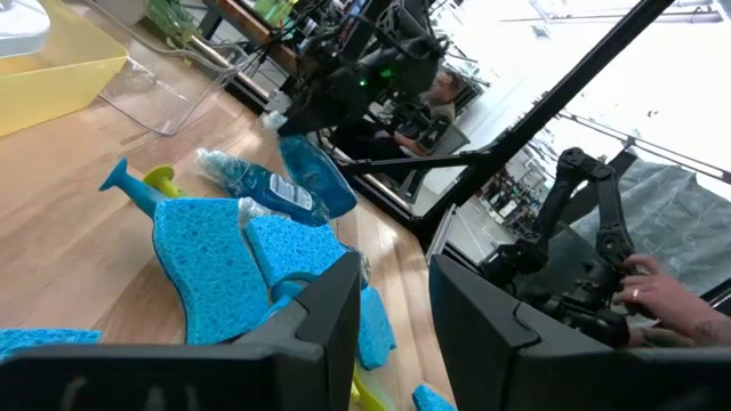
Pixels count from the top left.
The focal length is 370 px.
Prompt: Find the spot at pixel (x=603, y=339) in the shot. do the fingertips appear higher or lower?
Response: higher

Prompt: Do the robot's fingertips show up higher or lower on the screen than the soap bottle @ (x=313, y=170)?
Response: lower

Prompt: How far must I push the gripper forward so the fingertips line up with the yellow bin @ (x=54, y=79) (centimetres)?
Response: 21.9

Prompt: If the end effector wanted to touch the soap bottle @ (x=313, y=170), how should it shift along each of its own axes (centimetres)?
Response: left 8.5, down 6.6, forward 38.4

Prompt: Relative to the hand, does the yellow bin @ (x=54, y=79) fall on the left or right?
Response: left

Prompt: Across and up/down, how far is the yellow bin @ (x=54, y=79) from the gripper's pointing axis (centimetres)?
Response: left 26.8, up 5.3

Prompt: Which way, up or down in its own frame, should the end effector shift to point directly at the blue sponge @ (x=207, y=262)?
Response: down

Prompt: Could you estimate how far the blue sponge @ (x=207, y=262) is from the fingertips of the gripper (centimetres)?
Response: 19.7

